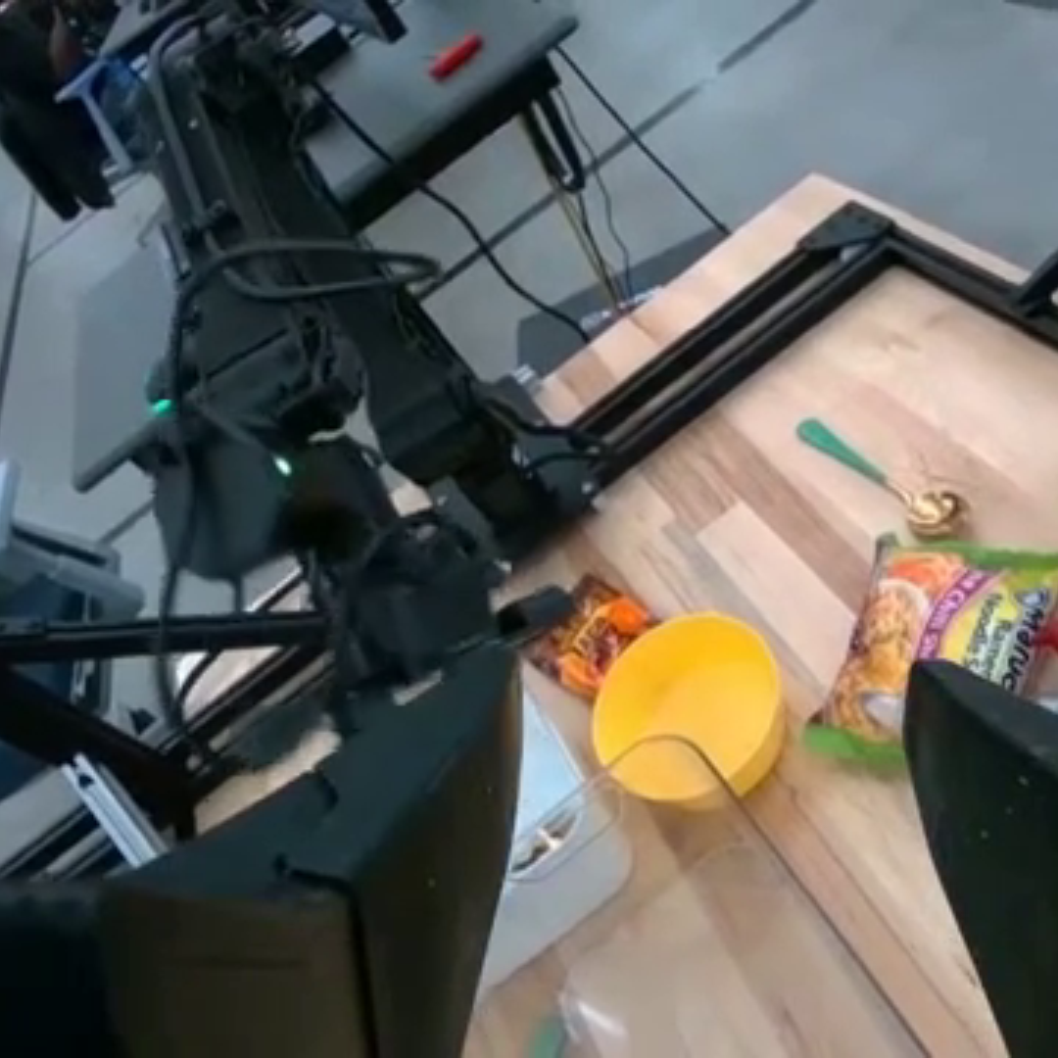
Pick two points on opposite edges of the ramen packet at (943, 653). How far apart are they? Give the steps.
True size ≈ 9.8 cm
Edge pixels: (859, 620), (1023, 684)
Apparent size = √((1023 - 859)² + (684 - 620)²) = 176 px
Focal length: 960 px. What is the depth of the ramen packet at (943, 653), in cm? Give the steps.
Distance = focal length · true size / apparent size = 960 · 9.8 / 176 = 53.5 cm
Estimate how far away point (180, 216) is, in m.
0.510
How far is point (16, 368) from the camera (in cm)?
379.0
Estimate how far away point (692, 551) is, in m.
0.694
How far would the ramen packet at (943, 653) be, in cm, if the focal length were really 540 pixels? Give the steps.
Distance = focal length · true size / apparent size = 540 · 9.8 / 176 = 30.1 cm
